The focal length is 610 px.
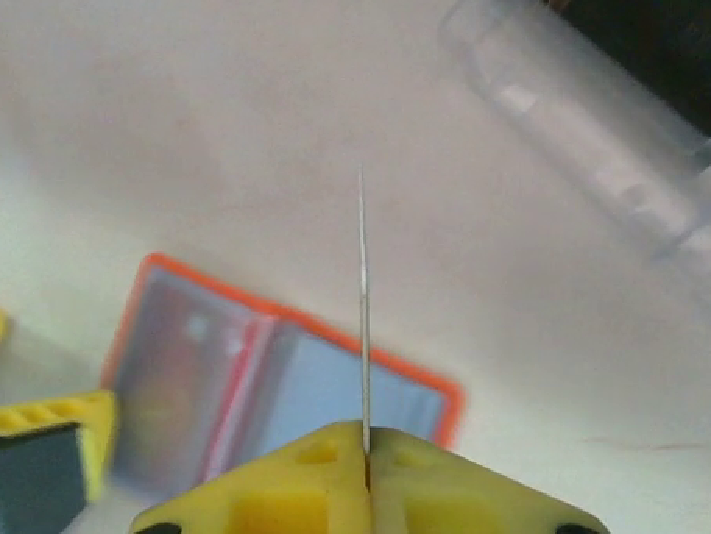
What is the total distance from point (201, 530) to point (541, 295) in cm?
16.6

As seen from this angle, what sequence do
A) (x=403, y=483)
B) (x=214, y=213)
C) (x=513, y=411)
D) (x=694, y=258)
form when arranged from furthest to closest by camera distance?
(x=214, y=213), (x=513, y=411), (x=694, y=258), (x=403, y=483)

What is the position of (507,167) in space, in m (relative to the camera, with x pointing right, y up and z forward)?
(0.054, 0.035, 0.214)

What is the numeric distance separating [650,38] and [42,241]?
0.906ft

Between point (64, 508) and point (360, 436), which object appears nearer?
point (360, 436)

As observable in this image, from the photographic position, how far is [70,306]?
29.2cm

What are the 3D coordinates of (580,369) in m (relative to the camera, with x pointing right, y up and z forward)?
(0.075, -0.034, 0.204)

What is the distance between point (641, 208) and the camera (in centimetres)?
19.7

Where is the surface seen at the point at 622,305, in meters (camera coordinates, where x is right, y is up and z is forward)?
(0.087, -0.012, 0.200)

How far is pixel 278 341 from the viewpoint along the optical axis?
0.797ft

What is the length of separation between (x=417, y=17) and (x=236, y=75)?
81mm

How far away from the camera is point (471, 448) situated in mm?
218

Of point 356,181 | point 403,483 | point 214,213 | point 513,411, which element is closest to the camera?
point 403,483

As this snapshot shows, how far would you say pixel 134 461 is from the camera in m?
0.276

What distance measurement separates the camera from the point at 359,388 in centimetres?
23.1

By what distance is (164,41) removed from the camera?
27.3 cm

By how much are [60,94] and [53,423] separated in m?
0.165

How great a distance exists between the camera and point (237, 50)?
0.845 ft

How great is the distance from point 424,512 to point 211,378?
0.199 metres

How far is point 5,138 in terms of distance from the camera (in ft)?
1.023

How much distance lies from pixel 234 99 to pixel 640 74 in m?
0.161

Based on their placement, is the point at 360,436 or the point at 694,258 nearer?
the point at 360,436

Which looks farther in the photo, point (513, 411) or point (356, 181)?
point (356, 181)
